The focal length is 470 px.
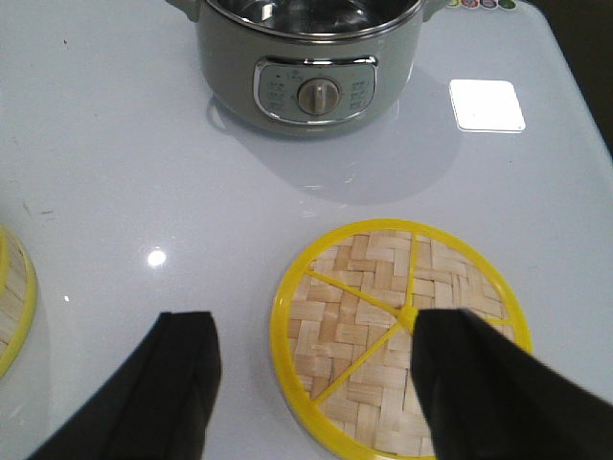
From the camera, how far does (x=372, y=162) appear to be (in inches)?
20.85

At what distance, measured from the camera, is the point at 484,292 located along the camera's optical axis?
42.1 centimetres

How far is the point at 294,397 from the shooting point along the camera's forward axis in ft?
1.21

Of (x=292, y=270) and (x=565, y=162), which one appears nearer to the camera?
(x=292, y=270)

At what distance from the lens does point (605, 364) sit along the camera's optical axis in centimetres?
41.7

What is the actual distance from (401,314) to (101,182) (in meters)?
0.33

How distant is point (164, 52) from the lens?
0.61 m

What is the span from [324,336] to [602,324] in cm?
26.3

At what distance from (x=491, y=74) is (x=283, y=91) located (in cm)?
32.3

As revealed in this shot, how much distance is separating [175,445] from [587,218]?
0.53m

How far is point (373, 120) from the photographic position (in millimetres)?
565

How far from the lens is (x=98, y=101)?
55.8 centimetres

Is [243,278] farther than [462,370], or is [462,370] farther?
[243,278]

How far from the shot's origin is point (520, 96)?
1.979ft

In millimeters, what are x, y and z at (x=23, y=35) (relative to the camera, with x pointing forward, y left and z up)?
(614, 362, 236)

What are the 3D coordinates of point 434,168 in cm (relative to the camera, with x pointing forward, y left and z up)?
(53.0, -14.7, 5.7)

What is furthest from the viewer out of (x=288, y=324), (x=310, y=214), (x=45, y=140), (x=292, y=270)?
(x=45, y=140)

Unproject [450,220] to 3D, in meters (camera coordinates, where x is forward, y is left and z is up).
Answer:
(0.493, -0.153, -0.002)

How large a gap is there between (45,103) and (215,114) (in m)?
0.20

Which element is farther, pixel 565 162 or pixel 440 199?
pixel 565 162

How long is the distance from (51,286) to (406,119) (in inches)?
16.51

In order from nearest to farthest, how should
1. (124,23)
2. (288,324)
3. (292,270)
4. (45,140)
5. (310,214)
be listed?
(288,324) < (292,270) < (310,214) < (45,140) < (124,23)

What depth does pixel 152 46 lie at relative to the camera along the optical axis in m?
0.62
